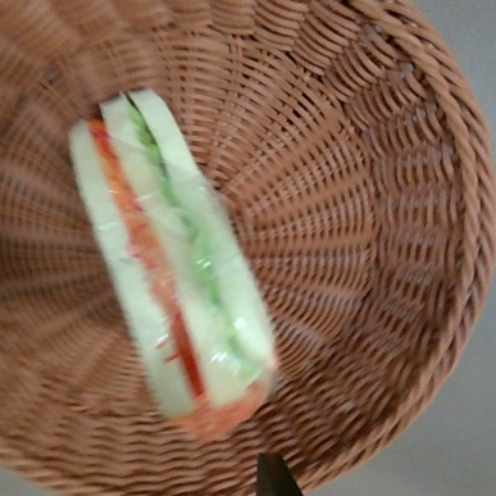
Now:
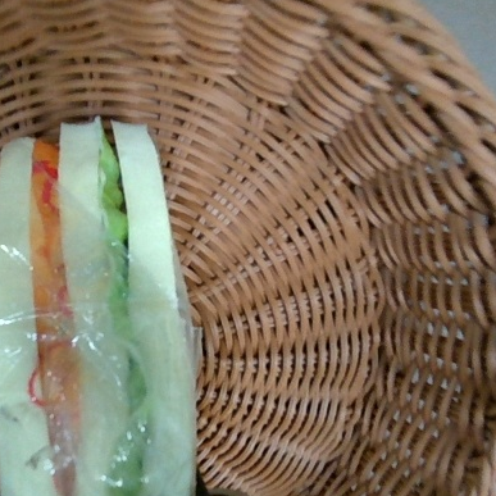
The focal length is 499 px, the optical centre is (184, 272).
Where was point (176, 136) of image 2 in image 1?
[182, 78]
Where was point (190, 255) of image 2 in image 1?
[215, 160]
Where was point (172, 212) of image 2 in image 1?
[194, 133]
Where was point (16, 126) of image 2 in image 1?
[71, 106]
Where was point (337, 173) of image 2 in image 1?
[305, 71]
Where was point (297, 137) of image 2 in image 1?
[269, 54]
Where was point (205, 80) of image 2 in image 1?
[192, 33]
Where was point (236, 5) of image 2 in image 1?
out of view
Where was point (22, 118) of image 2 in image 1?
[75, 99]
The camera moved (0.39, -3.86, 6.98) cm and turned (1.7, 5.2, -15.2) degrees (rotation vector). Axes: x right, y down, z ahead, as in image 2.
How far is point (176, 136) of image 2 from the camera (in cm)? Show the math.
Match in image 1: (182, 78)
Lens distortion: small
Corrected for the turn = (182, 78) rotated by (-1.7, -5.2, 15.2) degrees = (186, 95)
Shift in y = 95 − 136 = -41 px
Pixels from centre = 95 − 272 = -177 px
Depth = (focal length × move down − pixels from centre × move ahead) / shift = (499 × (-3.86) − (-177) × 6.98) / (-41) = (-1926.14 − (-1235.46)) / (-41) = -690.68 / (-41) = 16.8 cm
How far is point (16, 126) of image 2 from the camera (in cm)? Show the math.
Match in image 1: (71, 106)
Lens distortion: small
Corrected for the turn = (71, 106) rotated by (-1.7, -5.2, 15.2) degrees = (71, 89)
Shift in x = 71 − 16 = 55 px
Pixels from centre = 71 − 184 = -113 px
Depth = (focal length × move right − pixels from centre × move ahead) / shift = (499 × 0.39 − (-113) × 6.98) / 55 = (194.61 − (-788.74)) / 55 = 983.35 / 55 = 17.9 cm
